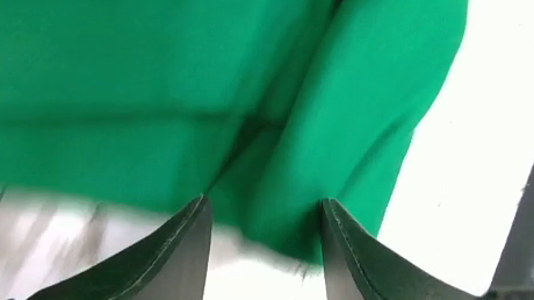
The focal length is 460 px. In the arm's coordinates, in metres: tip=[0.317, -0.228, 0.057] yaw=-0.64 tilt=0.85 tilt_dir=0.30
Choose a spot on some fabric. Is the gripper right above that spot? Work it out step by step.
Fabric: pixel (149, 38)
Where the gripper would land: (256, 204)
Offset right in the picture: about -0.026 m
Offset up in the picture: about 0.054 m
Picture right, in the arm's axes = (cos(yaw), sin(yaw)) = (cos(-0.64), sin(-0.64)) = (0.802, -0.597)
Picture up, in the arm's axes = (-sin(yaw), cos(yaw)) = (0.597, 0.802)
Move = offset right * picture right + offset up * picture up = -0.026 * (0.802, -0.597) + 0.054 * (0.597, 0.802) = (0.011, 0.059) m
Target = tip + move = (0.317, -0.228) + (0.011, 0.059) = (0.328, -0.169) m
Length of the move = sqrt(0.011^2 + 0.059^2) = 0.060 m
Lined up (within 0.02 m)? 0.060 >= 0.02, so no
